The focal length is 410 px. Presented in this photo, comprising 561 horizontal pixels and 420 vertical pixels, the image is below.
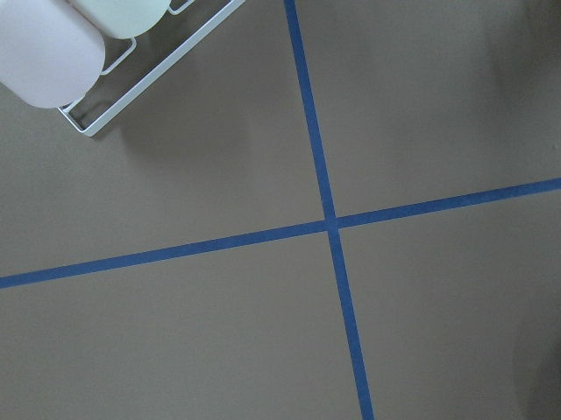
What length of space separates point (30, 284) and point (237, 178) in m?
0.209

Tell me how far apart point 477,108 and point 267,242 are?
0.219m

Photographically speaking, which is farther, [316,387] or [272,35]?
[272,35]

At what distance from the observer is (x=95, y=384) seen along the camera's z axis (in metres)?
0.355

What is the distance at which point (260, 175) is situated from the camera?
363 millimetres

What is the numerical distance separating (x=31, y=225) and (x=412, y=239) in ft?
1.116

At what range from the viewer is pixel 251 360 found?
0.351 m

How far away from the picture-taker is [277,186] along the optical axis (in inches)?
14.22

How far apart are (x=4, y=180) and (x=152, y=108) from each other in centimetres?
15.2

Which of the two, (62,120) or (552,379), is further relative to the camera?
(62,120)

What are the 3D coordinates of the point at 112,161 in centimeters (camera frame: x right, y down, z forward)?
(-15.2, -4.6, 36.9)

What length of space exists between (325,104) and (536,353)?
0.278 metres

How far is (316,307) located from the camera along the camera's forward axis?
0.352 m

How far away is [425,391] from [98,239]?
312 mm

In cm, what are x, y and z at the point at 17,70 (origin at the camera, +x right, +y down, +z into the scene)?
(-16.9, -9.1, 26.0)

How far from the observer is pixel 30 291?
1.193 ft

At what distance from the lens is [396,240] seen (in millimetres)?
353

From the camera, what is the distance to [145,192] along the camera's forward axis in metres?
0.366

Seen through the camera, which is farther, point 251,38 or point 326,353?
point 251,38

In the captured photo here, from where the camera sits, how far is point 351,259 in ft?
1.161

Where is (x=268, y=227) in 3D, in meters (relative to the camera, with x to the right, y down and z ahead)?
(-0.011, 0.013, 0.359)
